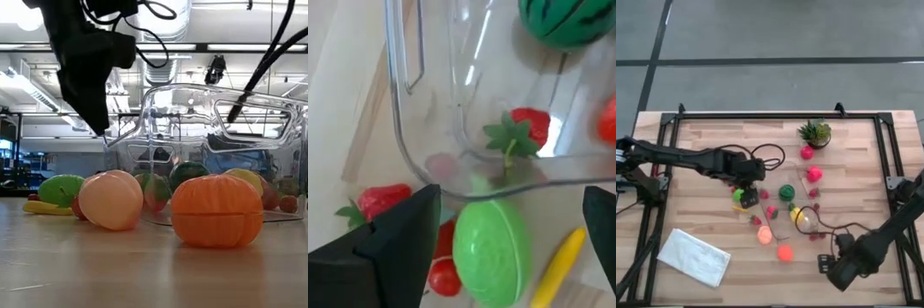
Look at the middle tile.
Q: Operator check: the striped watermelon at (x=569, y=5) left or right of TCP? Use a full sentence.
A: To center on the striped watermelon at (x=569, y=5), the arm must translate right.
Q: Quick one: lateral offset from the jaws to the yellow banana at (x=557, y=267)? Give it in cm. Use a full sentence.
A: Lining my fingers up with the yellow banana at (x=557, y=267) takes a sideways move of 4.0 centimetres right.
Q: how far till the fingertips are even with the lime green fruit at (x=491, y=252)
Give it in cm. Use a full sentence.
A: Depth-wise, along the approach, the lime green fruit at (x=491, y=252) lies in front of the fingers by 4.7 centimetres.
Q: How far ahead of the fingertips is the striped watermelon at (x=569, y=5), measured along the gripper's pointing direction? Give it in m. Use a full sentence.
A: Ignoring sideways offset, the striped watermelon at (x=569, y=5) is ahead of the fingertips along the gripper's axis by 0.079 metres.
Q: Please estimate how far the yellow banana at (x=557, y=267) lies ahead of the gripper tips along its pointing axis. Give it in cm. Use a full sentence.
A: Only counting the approach direction, the yellow banana at (x=557, y=267) is forward of the fingertip plane by 7.0 centimetres.
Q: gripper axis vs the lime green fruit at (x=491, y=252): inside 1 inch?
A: No
